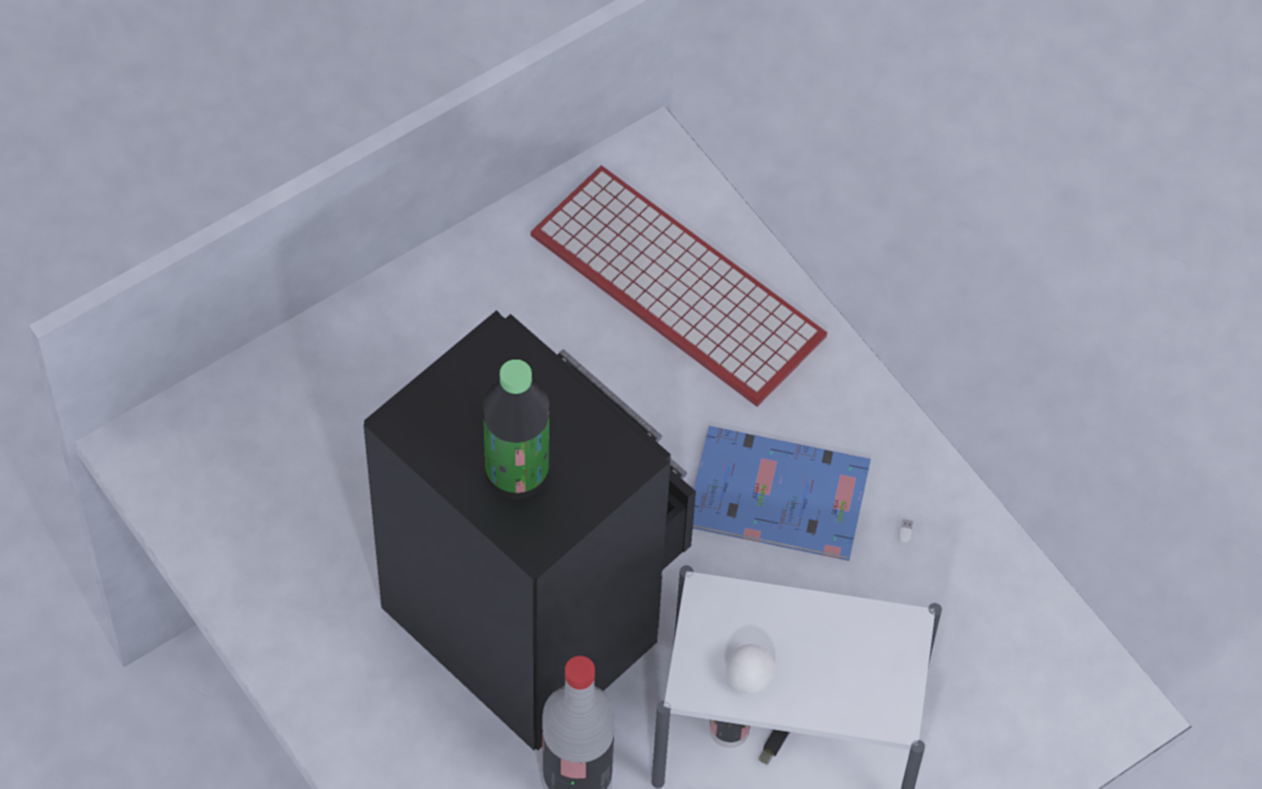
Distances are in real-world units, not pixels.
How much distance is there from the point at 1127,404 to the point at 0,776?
1616mm

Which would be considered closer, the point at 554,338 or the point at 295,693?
the point at 295,693

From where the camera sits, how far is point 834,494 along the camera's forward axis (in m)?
3.788

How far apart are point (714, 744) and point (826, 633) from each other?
8.81 inches

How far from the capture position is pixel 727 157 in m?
4.758

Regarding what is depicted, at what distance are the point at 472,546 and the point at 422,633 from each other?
35.0 cm

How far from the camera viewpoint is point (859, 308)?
4.636 m

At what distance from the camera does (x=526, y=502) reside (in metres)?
3.305

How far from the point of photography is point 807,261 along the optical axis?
467.2cm

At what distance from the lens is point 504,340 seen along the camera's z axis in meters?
3.398

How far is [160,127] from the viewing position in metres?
4.761

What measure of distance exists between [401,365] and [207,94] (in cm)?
106.3

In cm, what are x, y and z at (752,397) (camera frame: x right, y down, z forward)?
(14.3, 0.4, 384.6)

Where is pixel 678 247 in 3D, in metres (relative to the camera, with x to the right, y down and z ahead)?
(0.058, -0.177, 3.943)

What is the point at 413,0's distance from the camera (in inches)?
192.30

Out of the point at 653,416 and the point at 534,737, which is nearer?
the point at 534,737

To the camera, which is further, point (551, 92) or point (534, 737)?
point (551, 92)
